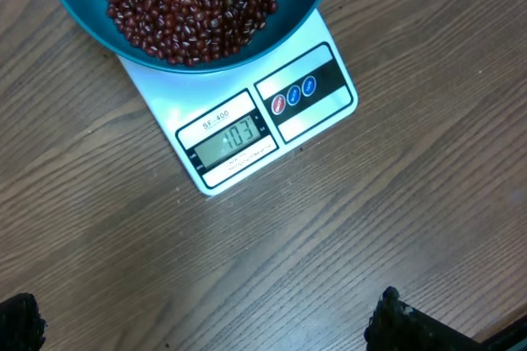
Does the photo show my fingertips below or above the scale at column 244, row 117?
below

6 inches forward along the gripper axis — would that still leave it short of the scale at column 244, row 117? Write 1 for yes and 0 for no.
1

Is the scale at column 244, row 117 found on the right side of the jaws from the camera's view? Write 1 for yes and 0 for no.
1

